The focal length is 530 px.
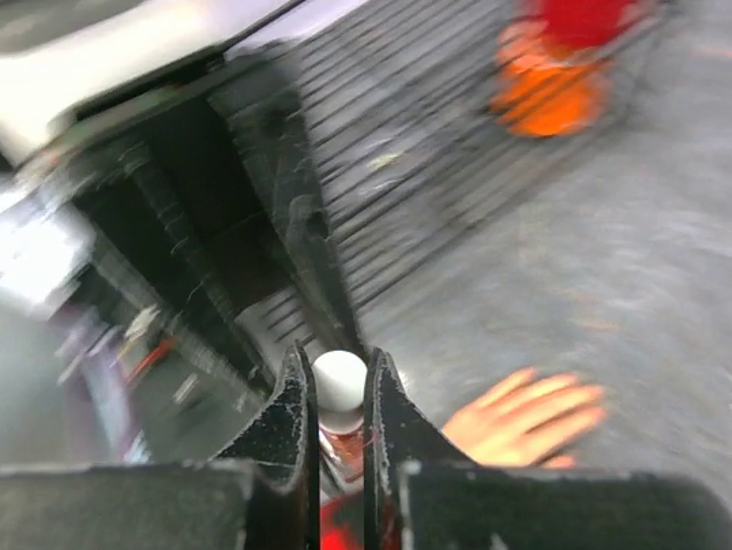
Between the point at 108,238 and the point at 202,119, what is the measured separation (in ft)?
0.131

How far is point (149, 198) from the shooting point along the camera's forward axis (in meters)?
0.134

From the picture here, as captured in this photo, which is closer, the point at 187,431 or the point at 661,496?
the point at 661,496

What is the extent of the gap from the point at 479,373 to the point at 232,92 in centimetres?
39.8

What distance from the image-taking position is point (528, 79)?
49.0cm

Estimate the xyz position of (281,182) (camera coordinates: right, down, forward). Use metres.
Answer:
(-0.024, -0.026, 0.150)

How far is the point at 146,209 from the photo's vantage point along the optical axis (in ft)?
0.440

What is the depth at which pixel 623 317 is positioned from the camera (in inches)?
19.09

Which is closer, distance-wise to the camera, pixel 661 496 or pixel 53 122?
pixel 661 496

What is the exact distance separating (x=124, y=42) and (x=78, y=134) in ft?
0.086

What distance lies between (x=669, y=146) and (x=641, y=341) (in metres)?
0.211

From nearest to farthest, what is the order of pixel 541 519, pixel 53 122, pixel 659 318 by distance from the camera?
1. pixel 541 519
2. pixel 53 122
3. pixel 659 318

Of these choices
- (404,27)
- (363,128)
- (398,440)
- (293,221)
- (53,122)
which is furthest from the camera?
(404,27)

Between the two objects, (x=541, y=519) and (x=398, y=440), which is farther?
(x=398, y=440)

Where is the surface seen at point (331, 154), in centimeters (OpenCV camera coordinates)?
(-3.8, -13.4, 60.0)

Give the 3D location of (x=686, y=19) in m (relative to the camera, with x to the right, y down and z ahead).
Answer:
(0.358, -0.284, 0.605)

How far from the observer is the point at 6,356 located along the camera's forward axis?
0.563 meters

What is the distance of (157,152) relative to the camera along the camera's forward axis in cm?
14.0

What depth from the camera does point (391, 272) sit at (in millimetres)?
534

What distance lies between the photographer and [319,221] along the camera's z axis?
0.161 metres

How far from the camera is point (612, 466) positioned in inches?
17.24

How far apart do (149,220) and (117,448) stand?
450mm

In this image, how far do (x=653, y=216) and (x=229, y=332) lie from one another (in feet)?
1.598
